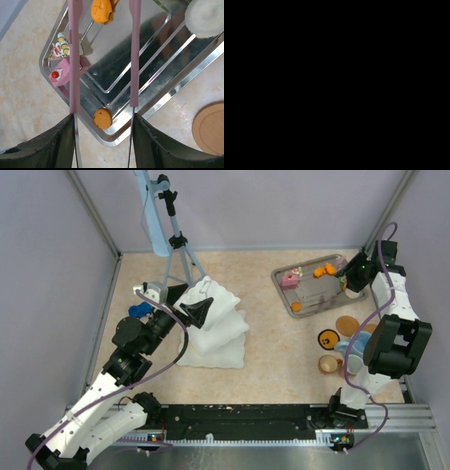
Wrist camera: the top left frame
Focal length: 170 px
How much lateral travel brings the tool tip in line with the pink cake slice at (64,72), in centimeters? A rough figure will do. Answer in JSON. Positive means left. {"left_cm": 8}
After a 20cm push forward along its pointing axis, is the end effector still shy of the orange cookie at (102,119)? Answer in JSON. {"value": false}
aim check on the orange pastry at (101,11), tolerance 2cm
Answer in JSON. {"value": true}
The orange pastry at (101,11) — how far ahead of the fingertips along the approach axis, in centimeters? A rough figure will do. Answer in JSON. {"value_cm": 20}
